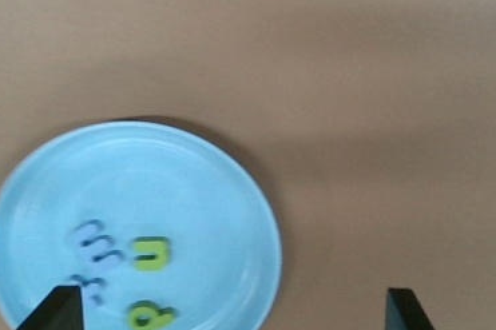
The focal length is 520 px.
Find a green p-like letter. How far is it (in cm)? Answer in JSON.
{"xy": [149, 317], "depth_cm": 38.8}
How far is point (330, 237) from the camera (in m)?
0.388
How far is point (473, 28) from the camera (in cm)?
36.1
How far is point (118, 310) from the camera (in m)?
0.385
